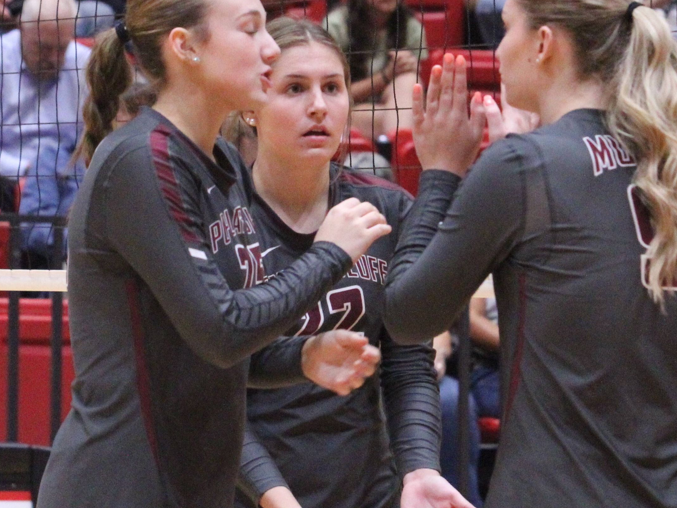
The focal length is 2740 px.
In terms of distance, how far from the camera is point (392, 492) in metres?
5.27

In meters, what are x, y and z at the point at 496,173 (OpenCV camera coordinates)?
(0.22, -0.11, 3.80)

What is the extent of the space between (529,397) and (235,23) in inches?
35.6

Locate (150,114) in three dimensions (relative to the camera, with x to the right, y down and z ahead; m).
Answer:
(-0.29, -0.22, 4.26)

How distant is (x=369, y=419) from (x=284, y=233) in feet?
1.30

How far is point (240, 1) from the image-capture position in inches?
173

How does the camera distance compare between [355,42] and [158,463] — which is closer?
[158,463]

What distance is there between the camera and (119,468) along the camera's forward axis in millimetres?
3952

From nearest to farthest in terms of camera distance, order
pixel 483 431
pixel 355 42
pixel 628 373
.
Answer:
pixel 628 373, pixel 483 431, pixel 355 42

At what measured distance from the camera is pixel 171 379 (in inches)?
159

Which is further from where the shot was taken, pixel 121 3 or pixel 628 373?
pixel 121 3

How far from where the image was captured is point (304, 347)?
4403mm

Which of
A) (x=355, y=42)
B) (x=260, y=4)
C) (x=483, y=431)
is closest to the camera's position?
(x=260, y=4)

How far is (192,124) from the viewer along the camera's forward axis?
4349 mm

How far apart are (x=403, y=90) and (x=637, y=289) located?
8.03 m

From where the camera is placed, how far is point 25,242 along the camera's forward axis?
9126 mm

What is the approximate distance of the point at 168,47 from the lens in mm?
4367

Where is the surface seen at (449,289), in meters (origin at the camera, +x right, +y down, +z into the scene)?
(0.16, 0.05, 3.89)

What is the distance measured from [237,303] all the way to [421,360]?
56.2 inches

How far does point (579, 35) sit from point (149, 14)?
0.77 metres

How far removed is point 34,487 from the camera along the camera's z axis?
782 cm

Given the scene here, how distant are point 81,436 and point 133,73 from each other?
3.34 ft
